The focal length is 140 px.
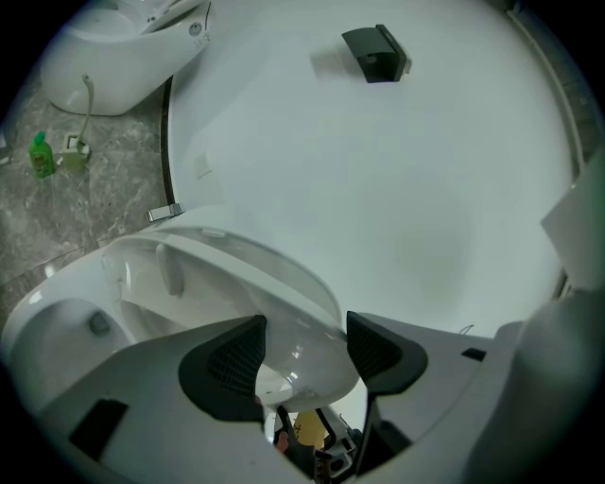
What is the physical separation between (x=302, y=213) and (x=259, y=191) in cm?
16.2

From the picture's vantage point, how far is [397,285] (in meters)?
0.404

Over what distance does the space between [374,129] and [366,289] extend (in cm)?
48.0

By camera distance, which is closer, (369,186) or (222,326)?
(222,326)

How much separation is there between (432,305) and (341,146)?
1.991ft

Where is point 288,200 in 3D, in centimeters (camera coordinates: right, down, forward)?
(-4.7, -13.0, 42.2)

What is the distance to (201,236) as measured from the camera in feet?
0.477

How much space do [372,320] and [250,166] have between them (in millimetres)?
505

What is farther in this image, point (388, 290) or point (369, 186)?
point (388, 290)

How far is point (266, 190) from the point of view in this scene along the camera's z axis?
0.430 m

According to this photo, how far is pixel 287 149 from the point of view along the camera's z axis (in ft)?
1.241

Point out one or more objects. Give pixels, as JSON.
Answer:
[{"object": "bowl", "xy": [66, 332]}]

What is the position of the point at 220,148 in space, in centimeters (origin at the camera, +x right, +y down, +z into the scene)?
(-30.9, -35.1, 42.7)

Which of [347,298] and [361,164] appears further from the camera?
[347,298]

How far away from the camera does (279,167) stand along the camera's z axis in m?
0.400

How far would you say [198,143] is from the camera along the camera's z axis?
0.444m

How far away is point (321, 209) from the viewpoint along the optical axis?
40.5 centimetres

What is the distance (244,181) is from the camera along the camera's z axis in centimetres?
44.0
